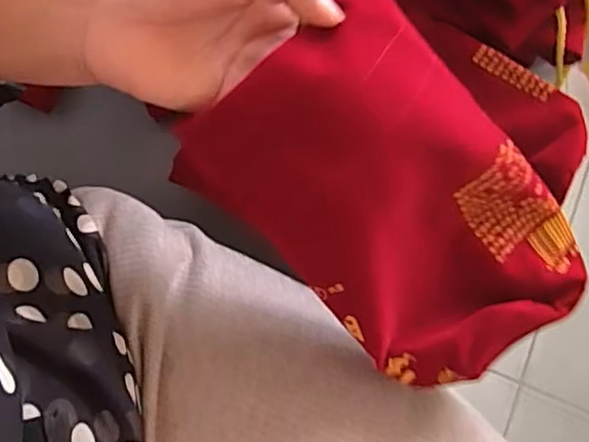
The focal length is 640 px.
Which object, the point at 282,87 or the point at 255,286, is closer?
the point at 282,87

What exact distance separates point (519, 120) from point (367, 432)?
22.2 cm

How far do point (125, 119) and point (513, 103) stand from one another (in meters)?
0.302

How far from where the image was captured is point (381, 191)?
298mm

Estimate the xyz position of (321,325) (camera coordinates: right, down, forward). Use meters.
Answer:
(0.017, 0.064, 0.397)

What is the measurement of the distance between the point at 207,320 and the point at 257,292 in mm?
38

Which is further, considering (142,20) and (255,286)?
(255,286)

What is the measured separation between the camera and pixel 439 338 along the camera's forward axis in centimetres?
33.9

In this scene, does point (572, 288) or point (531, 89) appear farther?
point (531, 89)

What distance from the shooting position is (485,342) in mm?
340

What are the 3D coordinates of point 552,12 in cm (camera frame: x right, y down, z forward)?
(18.1, -14.6, 44.0)

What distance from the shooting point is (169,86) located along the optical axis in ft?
0.907

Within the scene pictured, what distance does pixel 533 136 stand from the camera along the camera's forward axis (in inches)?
16.33

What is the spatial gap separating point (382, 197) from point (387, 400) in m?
0.135

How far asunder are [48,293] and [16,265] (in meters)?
0.020

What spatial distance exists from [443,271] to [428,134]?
85 millimetres

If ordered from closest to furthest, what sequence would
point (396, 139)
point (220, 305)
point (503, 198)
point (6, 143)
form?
point (396, 139)
point (503, 198)
point (220, 305)
point (6, 143)

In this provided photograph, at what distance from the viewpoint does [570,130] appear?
1.328 feet

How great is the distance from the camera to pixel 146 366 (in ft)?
1.157

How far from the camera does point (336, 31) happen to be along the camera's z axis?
276 mm

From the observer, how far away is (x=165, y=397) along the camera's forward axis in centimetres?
35.8

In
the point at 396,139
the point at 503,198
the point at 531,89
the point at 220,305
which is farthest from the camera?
the point at 531,89

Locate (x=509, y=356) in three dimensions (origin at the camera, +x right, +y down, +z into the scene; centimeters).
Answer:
(27.3, 17.1, 81.7)
